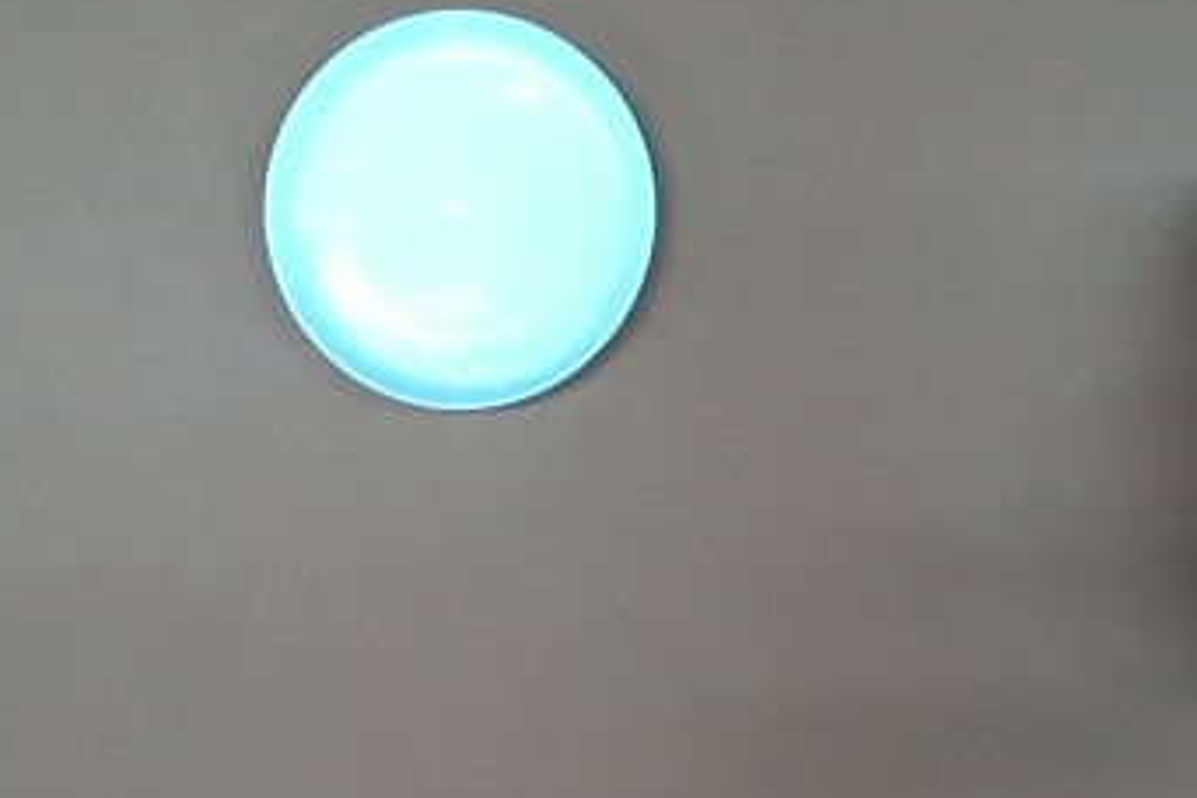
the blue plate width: 185 mm
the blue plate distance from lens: 650 mm
